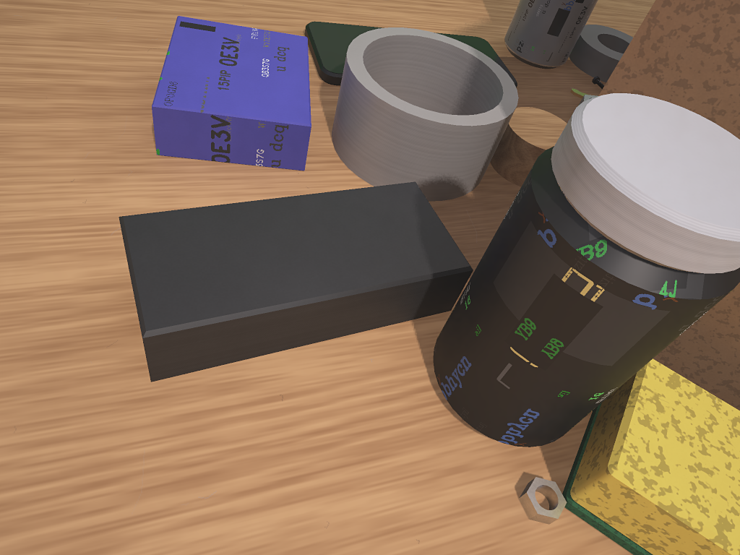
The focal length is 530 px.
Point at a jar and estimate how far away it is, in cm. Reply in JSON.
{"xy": [594, 267], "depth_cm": 13.2}
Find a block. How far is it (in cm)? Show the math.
Position in the image: (285, 273)
Opposite edges: (134, 299), (451, 237)
Size in pixels = √((451 - 134)² + (299 - 237)²) = 323 px
Actual size ≈ 12.4 cm
Distance from the camera = focal length · actual size / size in pixels = 530 · 12.4 / 323 = 20.3 cm
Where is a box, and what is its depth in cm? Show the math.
Position in the image: (233, 96)
Opposite edges: (158, 84), (309, 101)
Size in pixels = √((309 - 158)² + (101 - 84)²) = 152 px
Actual size ≈ 7.2 cm
Distance from the camera = focal length · actual size / size in pixels = 530 · 7.2 / 152 = 25.1 cm
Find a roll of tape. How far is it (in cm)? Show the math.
Position in the image: (410, 132)
Opposite edges: (340, 92), (502, 135)
Size in pixels = √((502 - 340)² + (135 - 92)²) = 168 px
Actual size ≈ 8.6 cm
Distance from the camera = focal length · actual size / size in pixels = 530 · 8.6 / 168 = 27.1 cm
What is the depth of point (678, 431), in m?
0.182
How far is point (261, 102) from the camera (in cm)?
26.2
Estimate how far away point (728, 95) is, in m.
0.171
